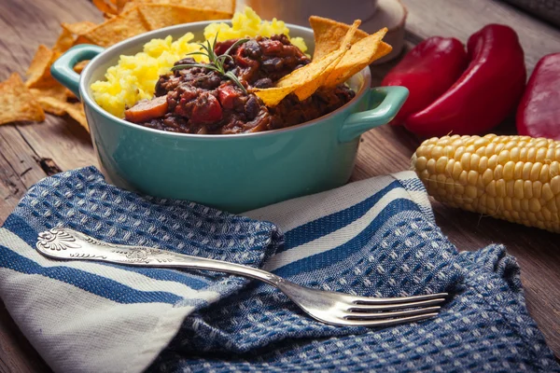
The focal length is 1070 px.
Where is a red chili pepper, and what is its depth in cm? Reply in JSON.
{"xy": [478, 88], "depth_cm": 69.0}
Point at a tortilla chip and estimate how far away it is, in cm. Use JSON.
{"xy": [175, 15], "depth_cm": 73.2}
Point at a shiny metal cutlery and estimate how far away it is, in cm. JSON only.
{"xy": [300, 295], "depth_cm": 53.2}
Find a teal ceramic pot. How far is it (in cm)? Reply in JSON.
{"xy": [225, 156], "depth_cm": 57.8}
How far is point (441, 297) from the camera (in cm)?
53.2
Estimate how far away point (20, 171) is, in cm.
66.1
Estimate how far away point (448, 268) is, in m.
0.536
